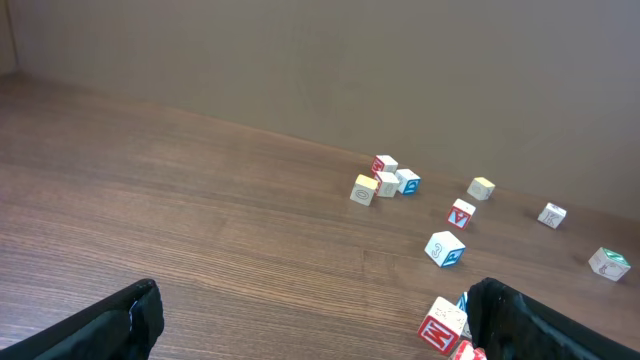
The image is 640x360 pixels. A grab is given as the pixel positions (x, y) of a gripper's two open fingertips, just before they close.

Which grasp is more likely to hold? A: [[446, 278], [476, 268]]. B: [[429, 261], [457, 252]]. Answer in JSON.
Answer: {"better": "B", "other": "misses"}

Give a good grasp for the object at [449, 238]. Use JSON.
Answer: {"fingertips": [[423, 235], [462, 274]]}

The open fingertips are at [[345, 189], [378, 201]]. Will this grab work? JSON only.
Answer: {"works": true}

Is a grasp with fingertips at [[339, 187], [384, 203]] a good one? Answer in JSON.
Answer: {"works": true}

